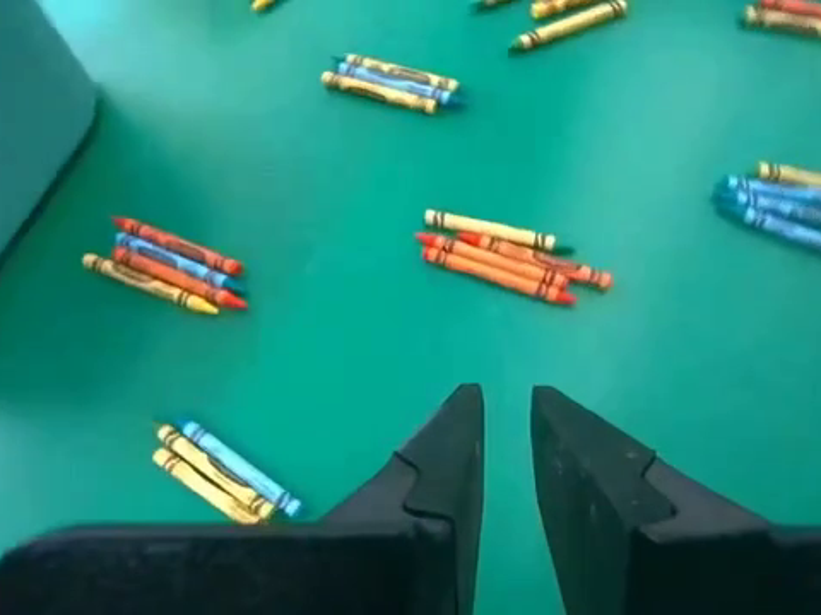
Question: Should someone behind the camera, looking the same way, grab the grey-blue crayon near (x=808, y=195) with their left or right hand to avoid reaching across their body?
A) left B) right
Answer: B

Question: Should I tell a person facing the camera to turn to their left from the blue crayon near (x=200, y=436) to find the grey-blue crayon near (x=808, y=195)?
A) no B) yes
Answer: B

Question: Does the yellow crayon near (x=98, y=263) fall inside the left half of the frame?
A) no B) yes
Answer: B

Question: To centre the yellow crayon near (x=98, y=263) by trimming the frame, which side should I trim, right or left?
A) left B) right
Answer: B

Question: In a sideways sweep starting at the far right edge of the camera view, does the gripper line up with the blue crayon near (x=200, y=436) after or before its current spot?
A) after B) before
Answer: A

